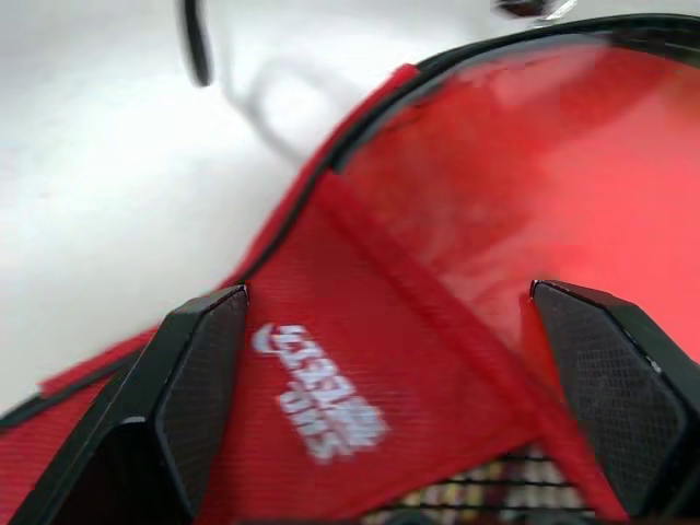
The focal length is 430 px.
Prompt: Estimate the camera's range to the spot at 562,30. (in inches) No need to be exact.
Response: The camera is 5 in from the spot at 562,30.

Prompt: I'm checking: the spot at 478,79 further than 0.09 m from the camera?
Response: yes

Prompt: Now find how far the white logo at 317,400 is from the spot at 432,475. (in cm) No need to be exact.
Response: I get 3 cm.

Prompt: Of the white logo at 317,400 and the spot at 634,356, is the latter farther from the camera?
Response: no

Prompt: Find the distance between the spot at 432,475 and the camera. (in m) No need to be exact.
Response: The camera is 0.08 m from the spot at 432,475.

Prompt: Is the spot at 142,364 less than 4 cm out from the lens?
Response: no

